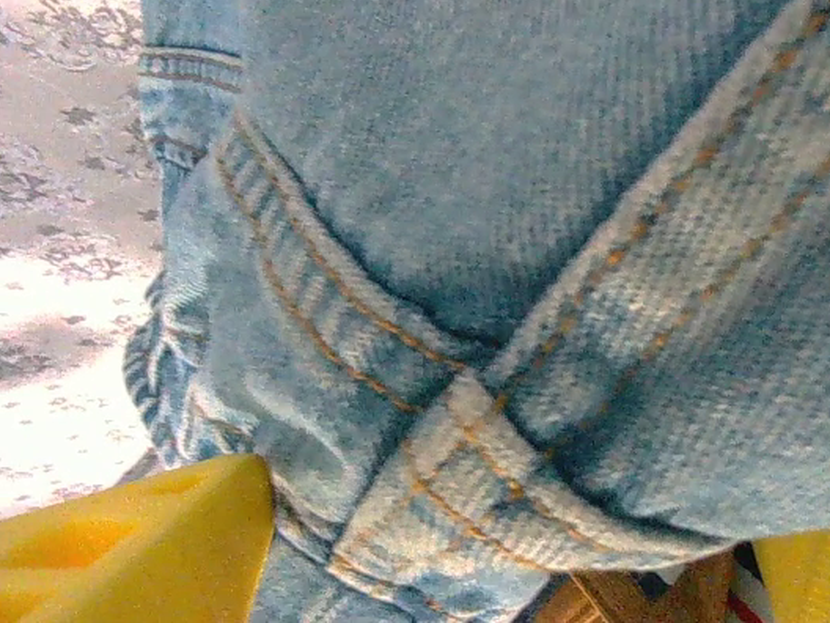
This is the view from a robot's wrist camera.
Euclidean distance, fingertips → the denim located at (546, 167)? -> ~5.1 cm
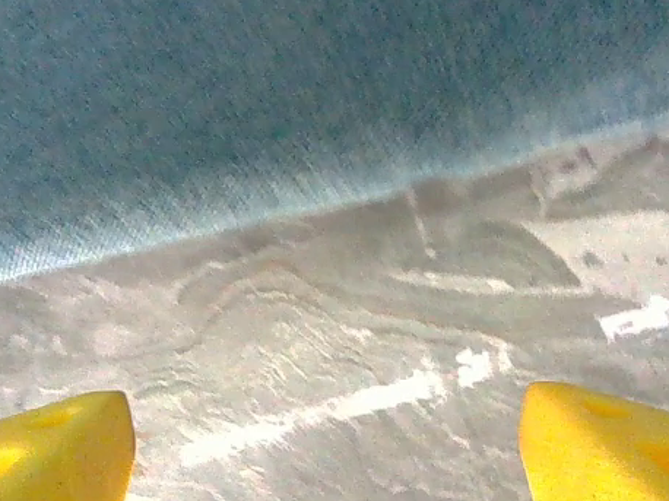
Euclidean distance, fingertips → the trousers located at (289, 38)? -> ~7.4 cm
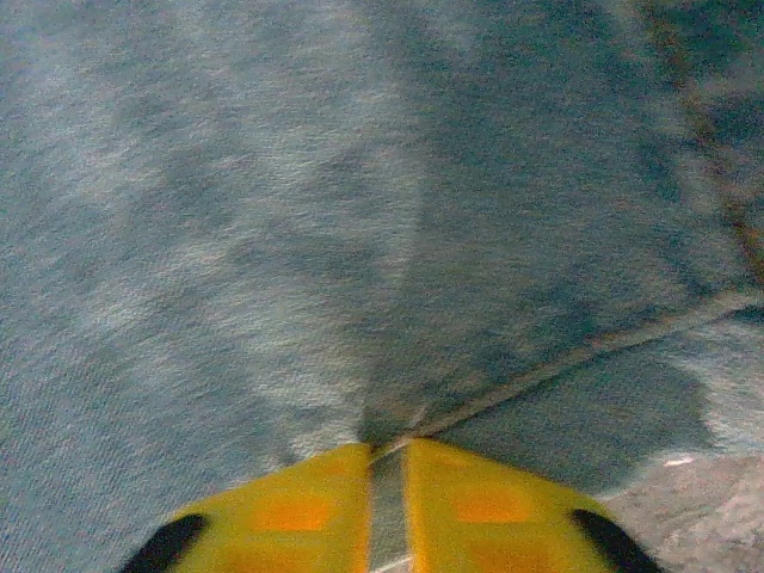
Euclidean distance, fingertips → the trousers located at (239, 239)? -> ~5.4 cm
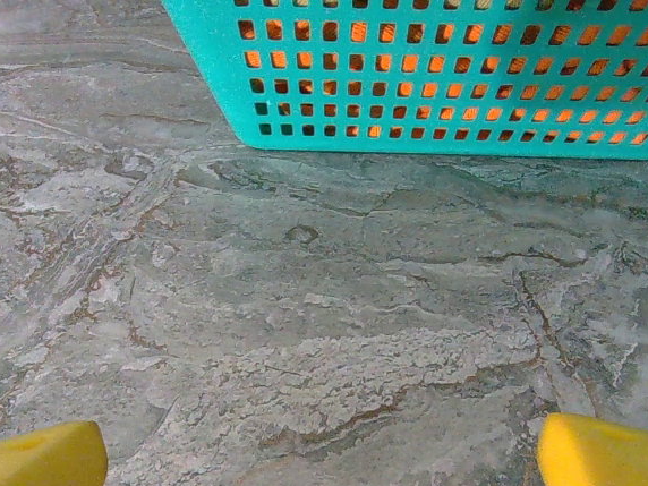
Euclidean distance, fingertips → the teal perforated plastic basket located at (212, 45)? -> ~15.5 cm
